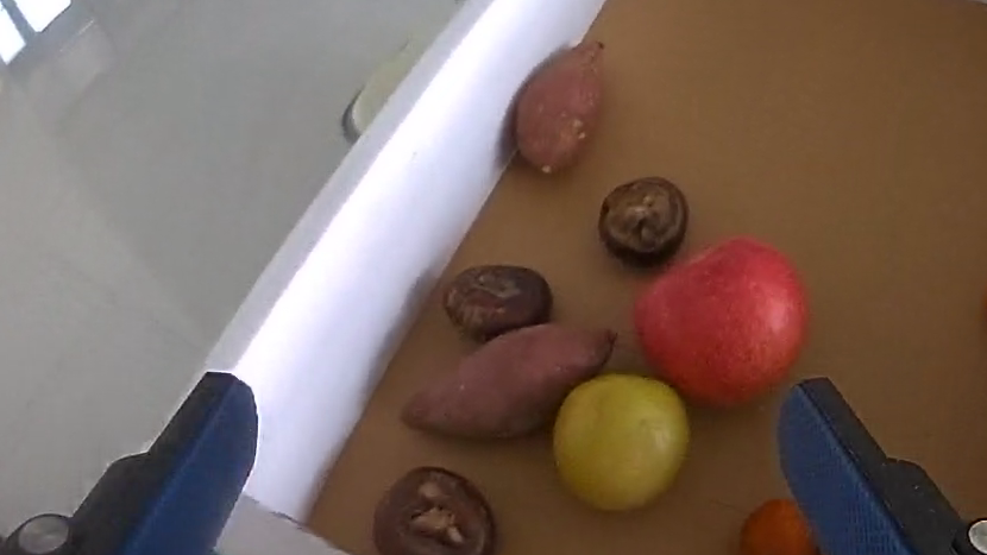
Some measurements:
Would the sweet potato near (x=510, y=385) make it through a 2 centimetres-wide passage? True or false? false
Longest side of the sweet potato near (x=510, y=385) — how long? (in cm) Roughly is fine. 7 centimetres
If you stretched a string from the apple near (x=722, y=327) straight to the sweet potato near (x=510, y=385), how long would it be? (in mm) 82 millimetres
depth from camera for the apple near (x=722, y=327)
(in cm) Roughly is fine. 25 centimetres
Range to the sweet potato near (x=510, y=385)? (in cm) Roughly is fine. 27 centimetres
